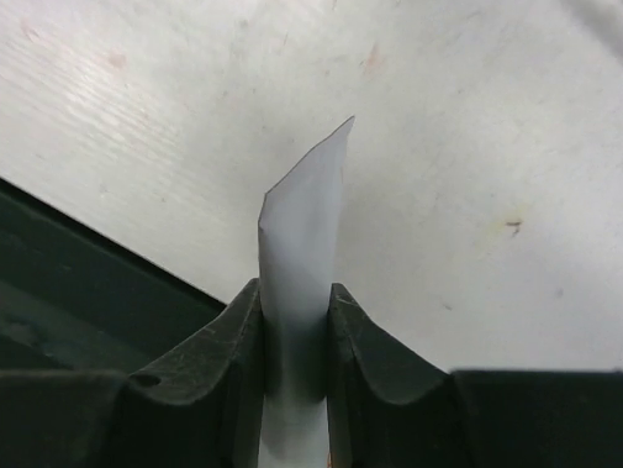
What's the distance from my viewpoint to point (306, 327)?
About 4.8 inches.
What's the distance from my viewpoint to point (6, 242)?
About 8.2 inches.
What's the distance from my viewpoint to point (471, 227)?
About 8.8 inches.
